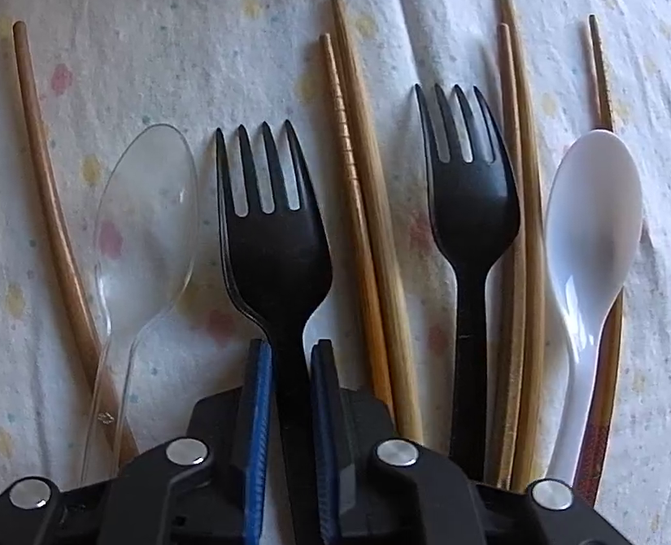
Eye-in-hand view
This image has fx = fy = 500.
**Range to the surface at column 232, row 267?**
4.9 inches.

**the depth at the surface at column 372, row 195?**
5.3 inches.

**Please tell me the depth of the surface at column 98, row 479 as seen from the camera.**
4.8 inches.

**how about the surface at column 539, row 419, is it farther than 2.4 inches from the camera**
Yes.

